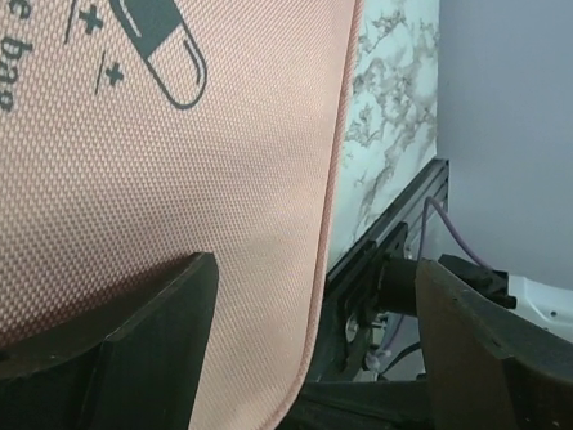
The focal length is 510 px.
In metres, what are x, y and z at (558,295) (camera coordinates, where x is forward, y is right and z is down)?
(0.467, 0.264, 0.078)

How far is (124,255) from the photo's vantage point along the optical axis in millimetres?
128

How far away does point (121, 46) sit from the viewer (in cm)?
11.8

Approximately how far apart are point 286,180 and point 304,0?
63 mm

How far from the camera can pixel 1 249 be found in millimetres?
103

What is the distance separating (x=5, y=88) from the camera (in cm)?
9.9

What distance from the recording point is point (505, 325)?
9.0 centimetres

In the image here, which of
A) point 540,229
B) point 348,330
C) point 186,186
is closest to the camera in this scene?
point 186,186

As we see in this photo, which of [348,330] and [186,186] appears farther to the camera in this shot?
[348,330]

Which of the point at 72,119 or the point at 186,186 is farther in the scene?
the point at 186,186

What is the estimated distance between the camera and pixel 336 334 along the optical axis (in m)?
0.49

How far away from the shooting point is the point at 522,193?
29.31 inches

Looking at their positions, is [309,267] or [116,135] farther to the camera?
[309,267]

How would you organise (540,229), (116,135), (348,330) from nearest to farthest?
(116,135) < (348,330) < (540,229)

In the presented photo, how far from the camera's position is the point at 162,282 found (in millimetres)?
121

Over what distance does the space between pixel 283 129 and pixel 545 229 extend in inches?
27.66

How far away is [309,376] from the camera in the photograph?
0.45 metres

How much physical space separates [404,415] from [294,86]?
0.494 ft

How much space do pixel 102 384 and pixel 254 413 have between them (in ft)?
0.39

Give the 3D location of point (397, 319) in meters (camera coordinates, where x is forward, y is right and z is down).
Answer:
(0.634, 0.141, 0.134)

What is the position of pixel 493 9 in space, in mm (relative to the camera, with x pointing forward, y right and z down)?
(658, 282, -280)

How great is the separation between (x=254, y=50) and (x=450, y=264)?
410 millimetres

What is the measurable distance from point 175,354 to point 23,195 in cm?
4.6
